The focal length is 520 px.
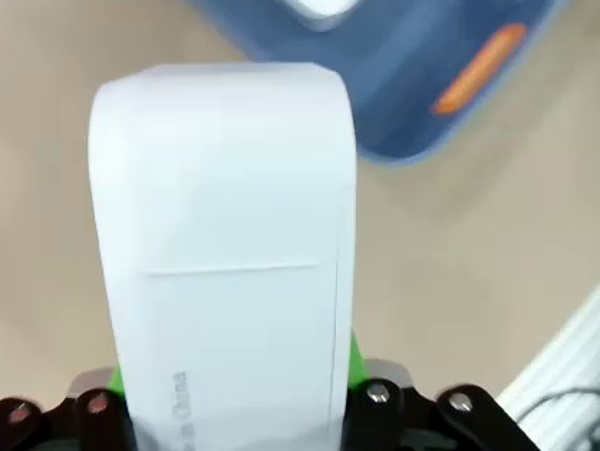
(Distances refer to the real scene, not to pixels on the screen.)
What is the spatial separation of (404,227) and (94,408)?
32.0 centimetres

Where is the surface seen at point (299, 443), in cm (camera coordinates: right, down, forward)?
(0.1, 4.7, 10.7)

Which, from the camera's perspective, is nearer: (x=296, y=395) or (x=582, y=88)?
(x=296, y=395)

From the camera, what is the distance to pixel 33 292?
0.378 metres

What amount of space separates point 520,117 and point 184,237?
0.366 metres

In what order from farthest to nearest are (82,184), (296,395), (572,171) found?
1. (572,171)
2. (82,184)
3. (296,395)

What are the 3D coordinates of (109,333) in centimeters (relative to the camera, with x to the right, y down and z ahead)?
(-14.9, 8.8, 38.8)

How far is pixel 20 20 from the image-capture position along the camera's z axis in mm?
342

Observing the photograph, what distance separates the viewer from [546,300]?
1.352 feet

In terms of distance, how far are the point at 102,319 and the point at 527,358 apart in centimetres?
35.9

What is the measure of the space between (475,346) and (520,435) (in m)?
0.338

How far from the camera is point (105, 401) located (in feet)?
0.329

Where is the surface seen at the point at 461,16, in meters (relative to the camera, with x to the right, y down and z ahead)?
(0.126, -0.156, 0.363)

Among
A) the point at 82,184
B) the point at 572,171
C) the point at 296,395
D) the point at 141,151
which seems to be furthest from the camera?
the point at 572,171

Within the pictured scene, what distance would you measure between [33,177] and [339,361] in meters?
0.343

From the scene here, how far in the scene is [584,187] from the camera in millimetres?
399

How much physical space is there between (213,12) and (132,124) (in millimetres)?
216

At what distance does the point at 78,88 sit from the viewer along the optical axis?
355mm

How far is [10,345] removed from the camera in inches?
15.13

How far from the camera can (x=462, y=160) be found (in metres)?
0.386

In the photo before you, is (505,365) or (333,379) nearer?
(333,379)

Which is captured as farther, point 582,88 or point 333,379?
point 582,88

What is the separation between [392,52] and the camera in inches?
14.36
